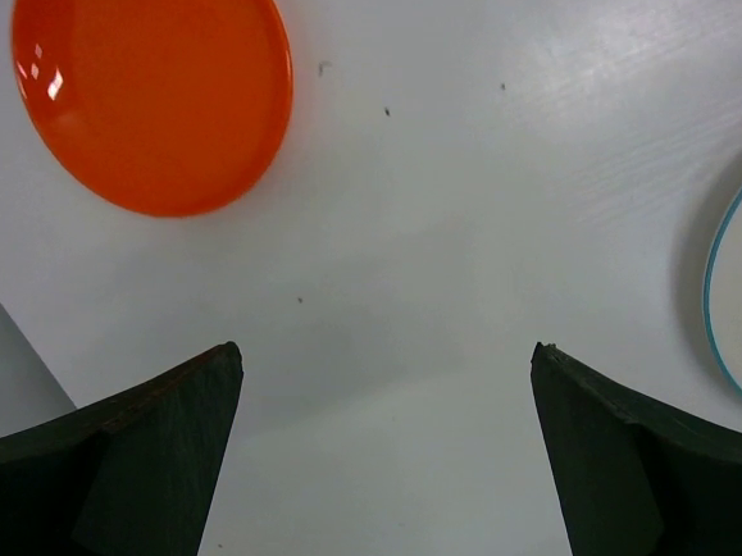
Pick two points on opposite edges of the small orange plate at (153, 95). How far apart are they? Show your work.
Real size ≈ 15.0 cm
Edges: (23, 101), (292, 101)
Apparent size = 292 - 23 = 269 px
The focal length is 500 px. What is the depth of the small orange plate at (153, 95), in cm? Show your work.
Depth = focal length * real size / apparent size = 500 * 15.0 / 269 = 27.9 cm
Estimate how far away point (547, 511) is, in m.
0.35
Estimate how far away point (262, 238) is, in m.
0.30
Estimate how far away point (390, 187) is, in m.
0.29
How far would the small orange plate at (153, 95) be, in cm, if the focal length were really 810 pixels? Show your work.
Depth = focal length * real size / apparent size = 810 * 15.0 / 269 = 45.2 cm
